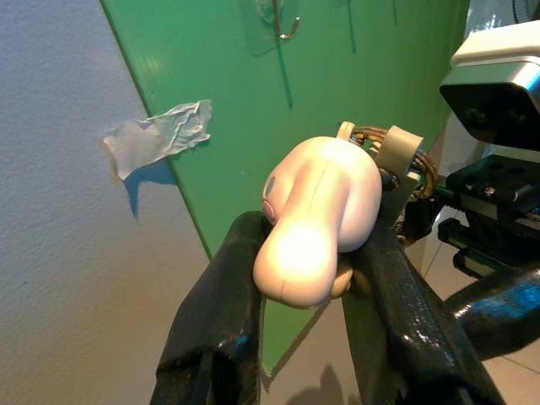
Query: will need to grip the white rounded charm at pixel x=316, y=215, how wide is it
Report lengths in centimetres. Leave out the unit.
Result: 2.5
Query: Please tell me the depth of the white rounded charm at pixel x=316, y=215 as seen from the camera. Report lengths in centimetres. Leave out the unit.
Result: 6.8
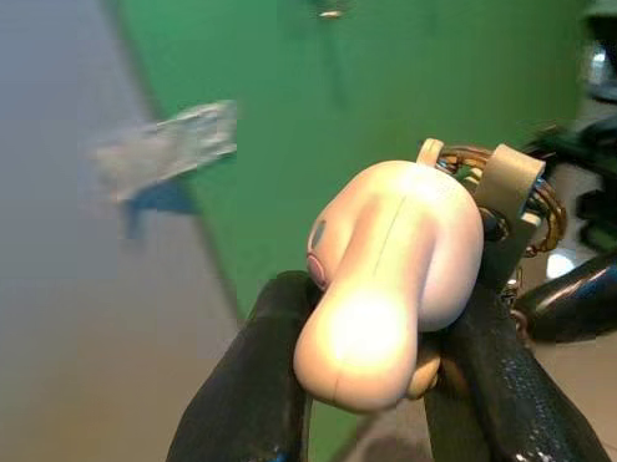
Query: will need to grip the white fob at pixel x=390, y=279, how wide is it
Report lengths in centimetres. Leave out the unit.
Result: 2.6
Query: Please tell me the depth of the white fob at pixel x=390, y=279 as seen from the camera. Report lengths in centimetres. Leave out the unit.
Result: 6.8
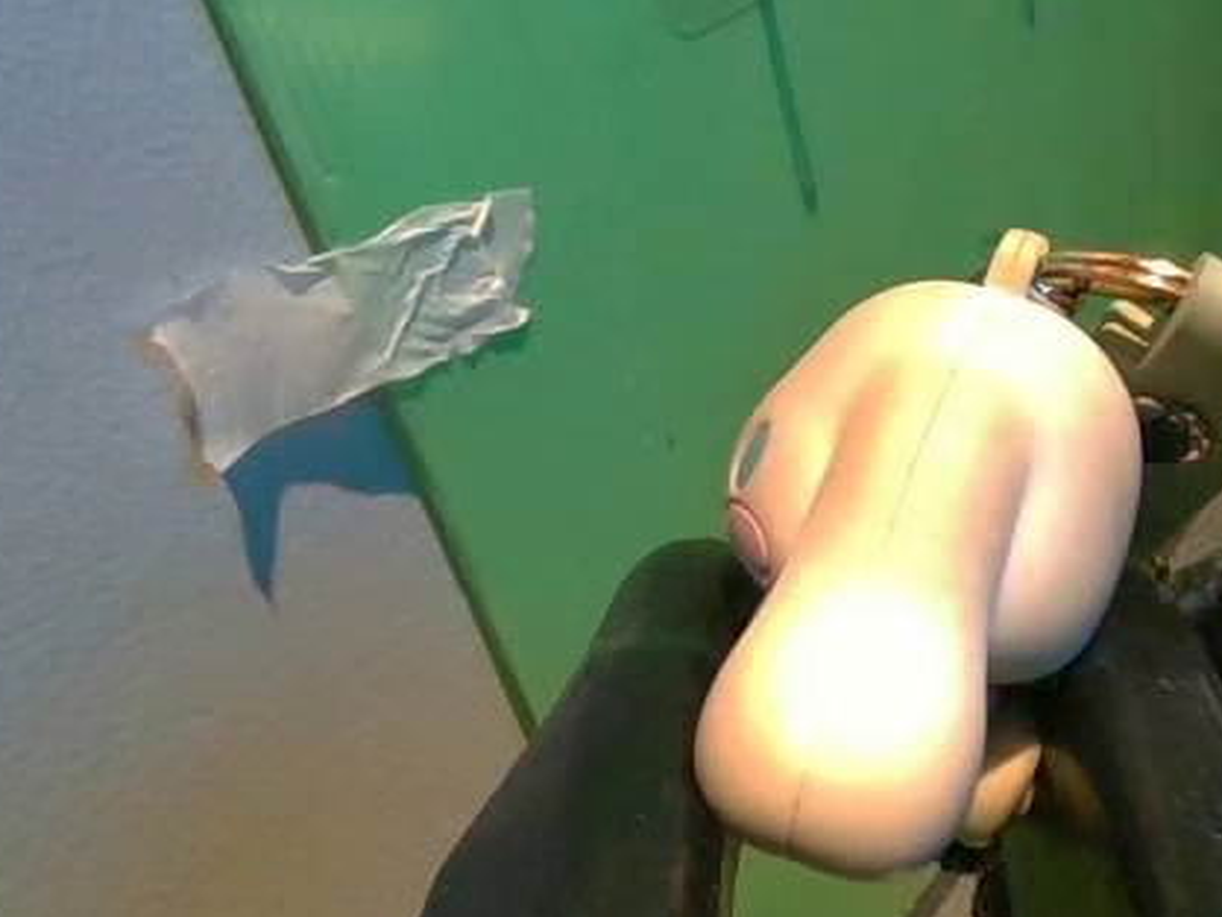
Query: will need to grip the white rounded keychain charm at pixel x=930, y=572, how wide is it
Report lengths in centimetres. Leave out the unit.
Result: 2.6
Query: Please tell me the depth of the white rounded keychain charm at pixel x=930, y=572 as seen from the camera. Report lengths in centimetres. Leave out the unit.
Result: 6.9
